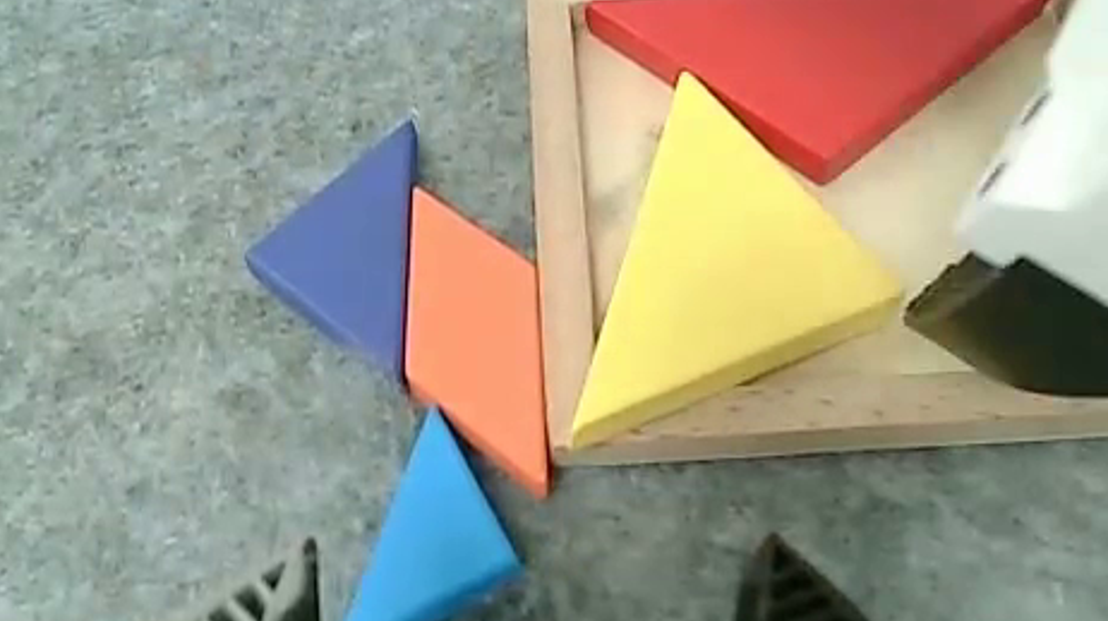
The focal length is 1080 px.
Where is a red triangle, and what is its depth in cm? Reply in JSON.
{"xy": [823, 49], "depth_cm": 22.4}
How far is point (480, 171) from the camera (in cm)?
23.1
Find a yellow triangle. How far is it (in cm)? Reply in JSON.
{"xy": [720, 276], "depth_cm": 19.7}
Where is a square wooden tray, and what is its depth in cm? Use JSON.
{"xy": [557, 216], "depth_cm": 21.7}
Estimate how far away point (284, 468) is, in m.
0.203
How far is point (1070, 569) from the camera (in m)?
0.170
